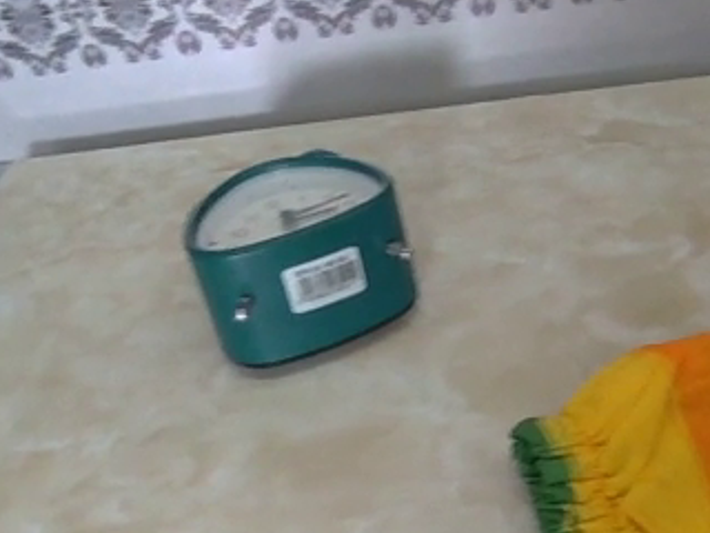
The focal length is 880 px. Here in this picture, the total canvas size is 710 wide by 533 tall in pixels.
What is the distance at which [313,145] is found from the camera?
1.690ft

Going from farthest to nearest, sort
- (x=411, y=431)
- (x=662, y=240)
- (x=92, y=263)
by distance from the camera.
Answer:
(x=92, y=263) → (x=662, y=240) → (x=411, y=431)

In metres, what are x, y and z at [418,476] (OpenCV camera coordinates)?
(0.022, 0.074, 0.301)

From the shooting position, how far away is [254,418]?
1.119 ft

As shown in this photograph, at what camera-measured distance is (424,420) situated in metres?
0.322

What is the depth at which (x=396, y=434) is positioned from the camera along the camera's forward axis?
32.0cm

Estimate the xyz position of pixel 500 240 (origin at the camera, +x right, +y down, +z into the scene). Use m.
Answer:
(0.068, -0.012, 0.407)

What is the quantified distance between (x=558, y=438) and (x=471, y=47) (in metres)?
0.326

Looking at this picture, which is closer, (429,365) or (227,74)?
(429,365)

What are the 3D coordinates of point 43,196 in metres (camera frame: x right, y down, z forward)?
(-0.175, -0.038, 0.522)

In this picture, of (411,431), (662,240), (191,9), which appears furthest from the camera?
(191,9)

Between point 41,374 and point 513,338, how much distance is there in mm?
204

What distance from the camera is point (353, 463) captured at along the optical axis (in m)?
0.312

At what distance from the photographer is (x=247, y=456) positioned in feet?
1.068

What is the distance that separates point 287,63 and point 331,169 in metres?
0.198

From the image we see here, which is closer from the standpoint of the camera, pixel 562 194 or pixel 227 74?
pixel 562 194

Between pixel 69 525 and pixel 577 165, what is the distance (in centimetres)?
29.3

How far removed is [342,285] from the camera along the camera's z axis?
345mm

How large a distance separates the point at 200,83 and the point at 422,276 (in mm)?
243

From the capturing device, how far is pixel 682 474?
27.0 centimetres

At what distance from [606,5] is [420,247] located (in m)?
0.219

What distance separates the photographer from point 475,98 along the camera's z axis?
561mm

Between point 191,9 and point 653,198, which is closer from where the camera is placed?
point 653,198
